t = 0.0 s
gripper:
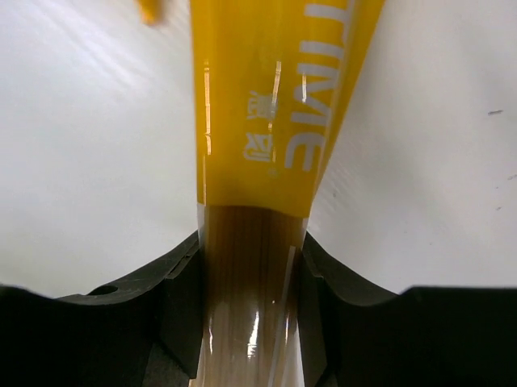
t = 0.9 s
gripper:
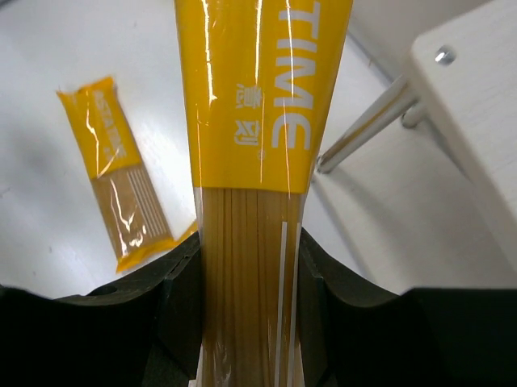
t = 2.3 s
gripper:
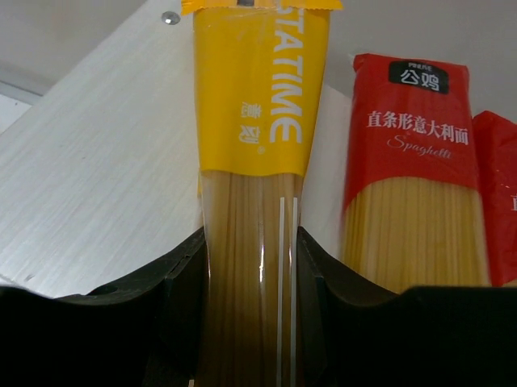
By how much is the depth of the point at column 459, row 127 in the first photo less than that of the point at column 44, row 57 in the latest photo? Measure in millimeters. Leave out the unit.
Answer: 302
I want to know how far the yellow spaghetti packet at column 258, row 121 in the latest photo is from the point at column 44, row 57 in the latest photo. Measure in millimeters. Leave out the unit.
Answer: 507
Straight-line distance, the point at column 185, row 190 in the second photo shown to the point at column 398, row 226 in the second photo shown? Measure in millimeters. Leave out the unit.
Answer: 338
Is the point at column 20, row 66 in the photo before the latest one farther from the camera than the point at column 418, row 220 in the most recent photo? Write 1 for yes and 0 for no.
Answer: 1
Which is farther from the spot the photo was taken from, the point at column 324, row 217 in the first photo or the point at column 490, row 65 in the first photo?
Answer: point at column 324, row 217 in the first photo
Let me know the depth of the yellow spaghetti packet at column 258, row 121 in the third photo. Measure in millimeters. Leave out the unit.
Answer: 141
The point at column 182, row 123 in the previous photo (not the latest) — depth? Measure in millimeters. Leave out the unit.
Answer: 535
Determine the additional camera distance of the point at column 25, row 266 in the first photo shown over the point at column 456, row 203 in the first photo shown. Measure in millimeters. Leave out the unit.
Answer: 36
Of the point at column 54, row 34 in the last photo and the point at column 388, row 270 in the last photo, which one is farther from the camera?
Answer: point at column 54, row 34 in the last photo
